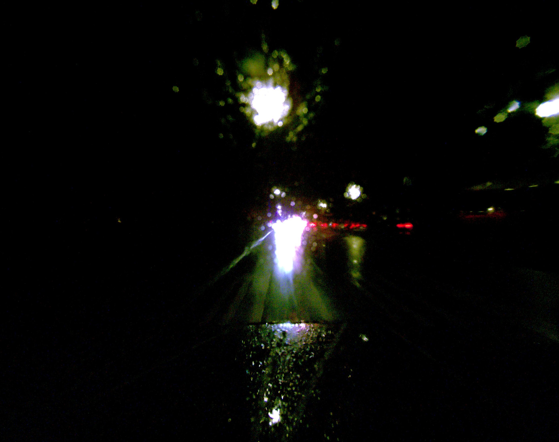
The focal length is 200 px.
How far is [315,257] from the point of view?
30.0 ft

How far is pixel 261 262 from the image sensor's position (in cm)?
817

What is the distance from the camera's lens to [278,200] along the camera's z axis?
49238 mm

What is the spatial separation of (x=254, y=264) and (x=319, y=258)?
3047 millimetres

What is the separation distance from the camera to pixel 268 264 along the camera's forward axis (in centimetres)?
765

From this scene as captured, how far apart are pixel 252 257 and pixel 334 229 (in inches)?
952

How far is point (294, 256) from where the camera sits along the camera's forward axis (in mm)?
9507

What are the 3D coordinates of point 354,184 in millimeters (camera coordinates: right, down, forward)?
(30121, -15722, 79855)

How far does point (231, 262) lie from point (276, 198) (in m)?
41.7

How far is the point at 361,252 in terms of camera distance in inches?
408

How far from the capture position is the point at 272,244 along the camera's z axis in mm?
14967

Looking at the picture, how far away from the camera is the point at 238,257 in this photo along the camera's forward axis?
28.9ft

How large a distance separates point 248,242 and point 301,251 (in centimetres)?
511

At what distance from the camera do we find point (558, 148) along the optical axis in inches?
829

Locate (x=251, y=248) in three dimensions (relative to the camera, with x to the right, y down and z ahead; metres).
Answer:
(-1.76, 1.53, 11.67)

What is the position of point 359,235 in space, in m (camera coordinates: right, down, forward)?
(7.51, 1.22, 18.60)

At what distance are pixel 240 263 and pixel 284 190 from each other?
21.2 m

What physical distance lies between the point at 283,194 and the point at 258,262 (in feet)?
73.7
